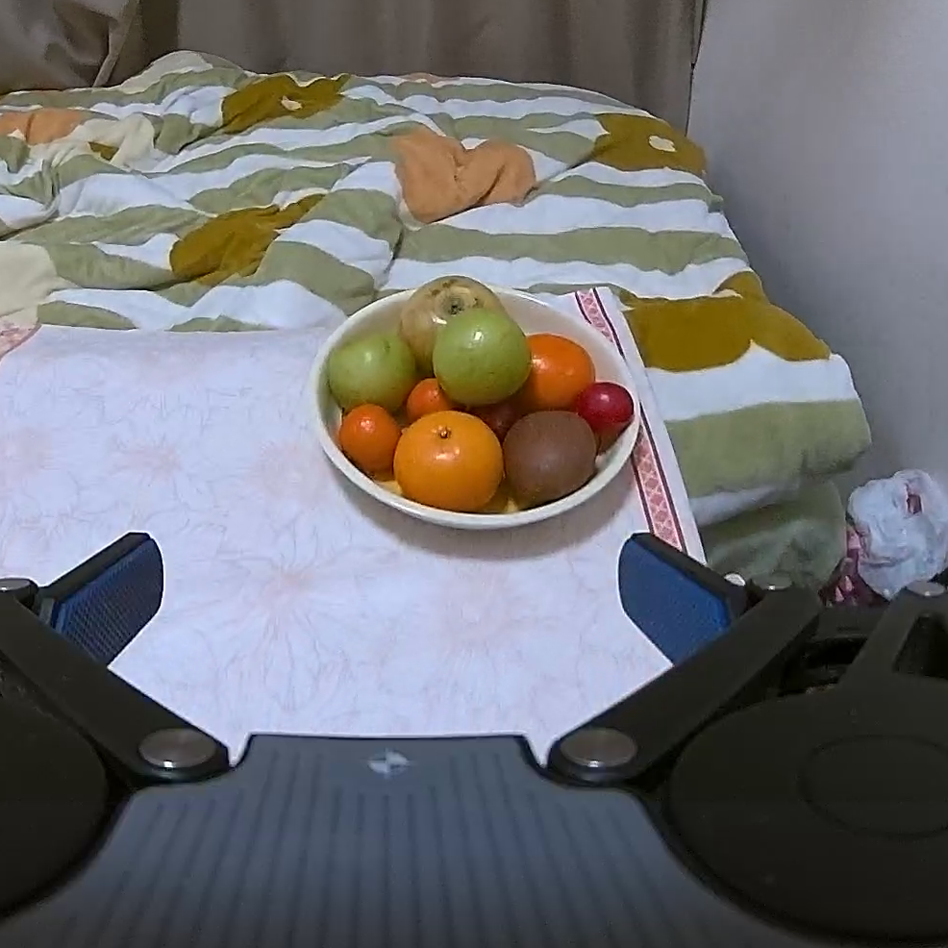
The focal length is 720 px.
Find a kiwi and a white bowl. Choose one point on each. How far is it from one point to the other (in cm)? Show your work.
Kiwi: pixel (548, 449), depth ≈ 37.6 cm
White bowl: pixel (607, 475), depth ≈ 37.3 cm
Difference in the image plane ≈ 3.6 cm
Depth difference = 37.6 - 37.3 = 0.3 cm
Distance = √(difference in the image plane² + depth difference²) = √(3.6² + 0.3²) = 3.6 cm
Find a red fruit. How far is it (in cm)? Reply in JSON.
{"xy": [607, 406], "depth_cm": 40.0}
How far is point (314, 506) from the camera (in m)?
0.41
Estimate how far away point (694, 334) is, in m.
0.65
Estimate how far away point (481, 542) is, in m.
0.39
